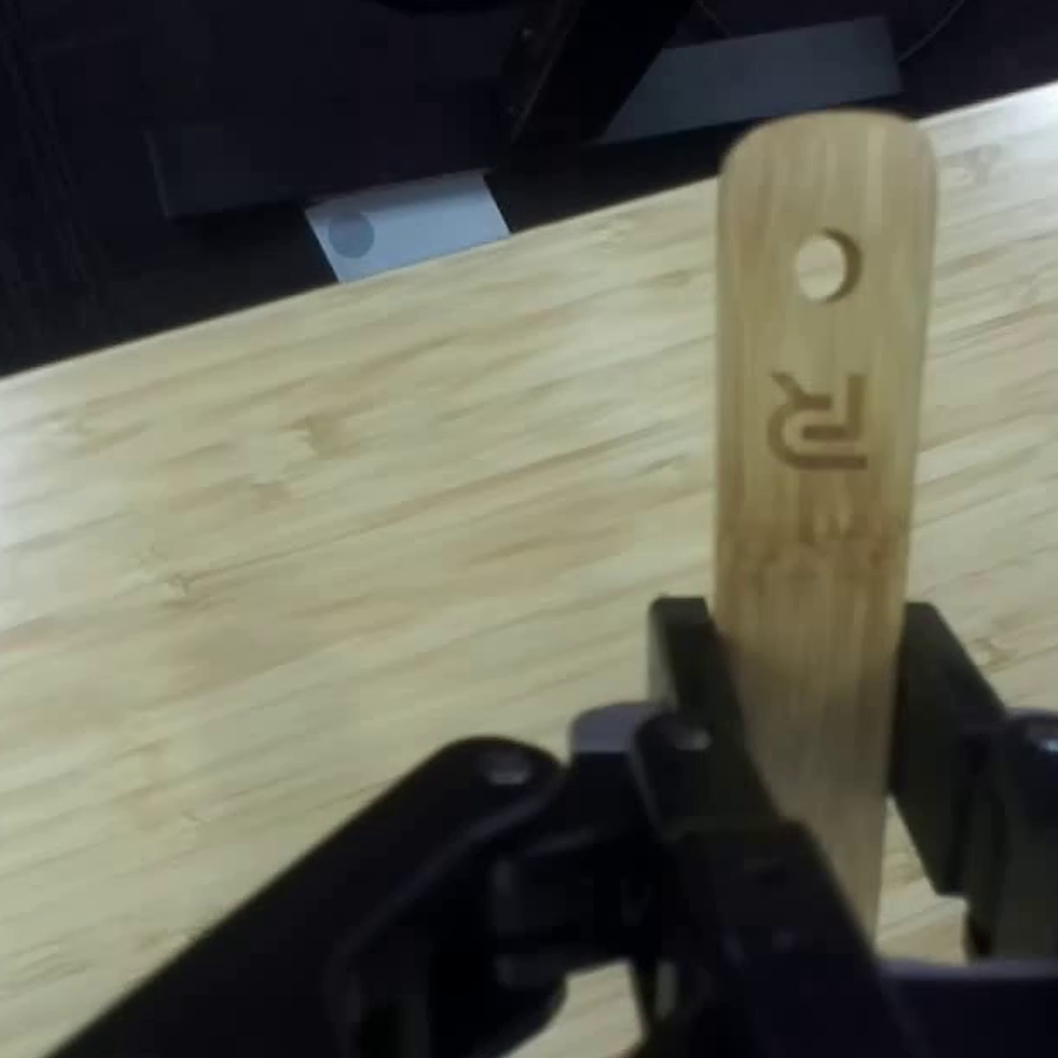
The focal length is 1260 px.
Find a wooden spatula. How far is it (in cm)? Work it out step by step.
Location: (827, 191)
Edges: (717, 513), (909, 520)
Size in the image = sqrt((909 - 717)^2 + (520 - 513)^2) = 192 px
Real size: about 2.3 cm
Depth = focal length * real size / size in the image = 1260 * 2.3 / 192 = 15.1 cm
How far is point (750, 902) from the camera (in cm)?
9.4
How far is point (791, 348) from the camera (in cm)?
14.4
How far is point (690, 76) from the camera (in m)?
1.100
